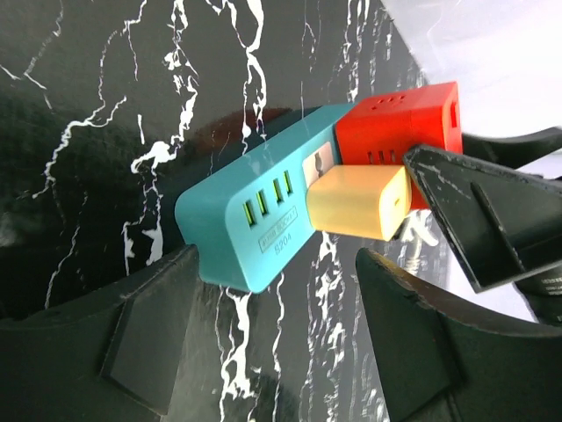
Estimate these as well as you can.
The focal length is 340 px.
(1) Which is further into the scene, the spot at pixel (43, 256) or the yellow plug?
Solution: It would be the yellow plug.
